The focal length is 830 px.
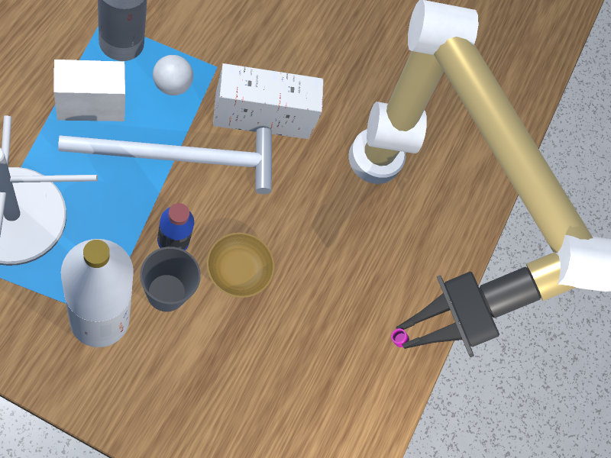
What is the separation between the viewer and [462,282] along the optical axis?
1160 millimetres

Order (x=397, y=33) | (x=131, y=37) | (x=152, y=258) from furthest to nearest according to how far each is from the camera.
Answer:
(x=397, y=33) → (x=131, y=37) → (x=152, y=258)

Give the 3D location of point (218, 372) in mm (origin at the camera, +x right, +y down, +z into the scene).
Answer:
(-133, 218, 1262)

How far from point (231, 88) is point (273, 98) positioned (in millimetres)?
69

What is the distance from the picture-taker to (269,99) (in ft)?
4.37

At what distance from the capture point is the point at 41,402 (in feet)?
3.91

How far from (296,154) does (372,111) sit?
157 millimetres

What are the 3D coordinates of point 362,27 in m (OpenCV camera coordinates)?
(0.106, -0.375, 1.545)

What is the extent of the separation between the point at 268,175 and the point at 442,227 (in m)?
0.32

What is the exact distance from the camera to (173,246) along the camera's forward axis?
1272mm

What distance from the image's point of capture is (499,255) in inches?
92.58

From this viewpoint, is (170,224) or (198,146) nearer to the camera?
(170,224)

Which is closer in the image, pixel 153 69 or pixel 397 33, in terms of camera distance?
pixel 153 69

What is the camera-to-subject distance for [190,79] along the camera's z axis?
4.510 ft

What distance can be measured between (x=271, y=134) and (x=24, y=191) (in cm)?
40.6

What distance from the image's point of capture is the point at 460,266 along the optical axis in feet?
4.64

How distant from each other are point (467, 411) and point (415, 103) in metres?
1.16

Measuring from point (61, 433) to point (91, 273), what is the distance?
3.562ft

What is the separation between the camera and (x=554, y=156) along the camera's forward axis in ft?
8.24

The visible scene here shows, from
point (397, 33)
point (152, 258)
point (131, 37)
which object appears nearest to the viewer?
point (152, 258)

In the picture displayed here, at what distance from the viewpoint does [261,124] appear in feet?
4.57

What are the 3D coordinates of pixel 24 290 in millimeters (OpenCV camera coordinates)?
(-421, 92, 1243)
